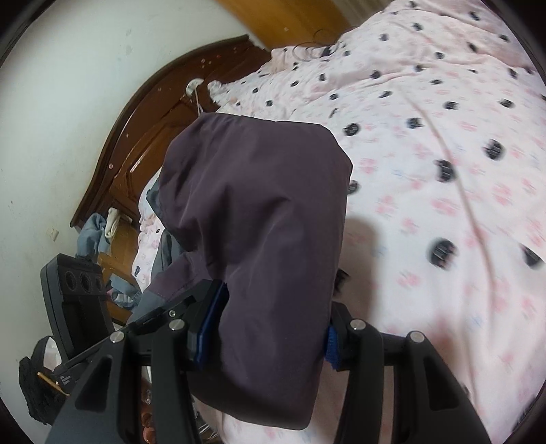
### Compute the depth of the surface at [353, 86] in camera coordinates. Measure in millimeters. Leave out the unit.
434

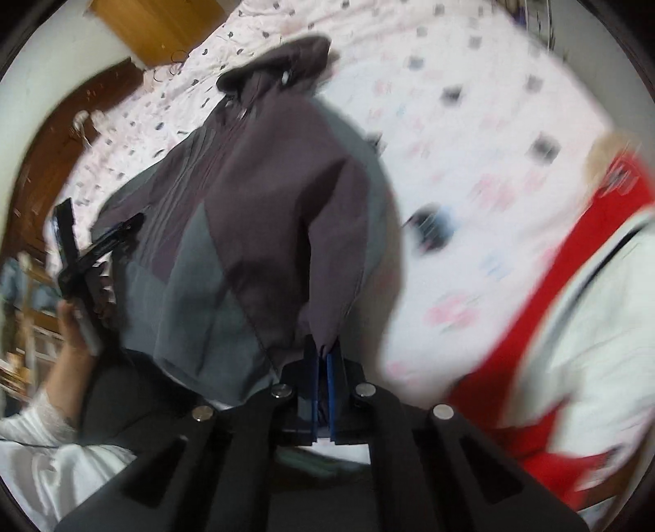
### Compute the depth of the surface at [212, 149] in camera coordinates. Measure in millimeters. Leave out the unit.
270

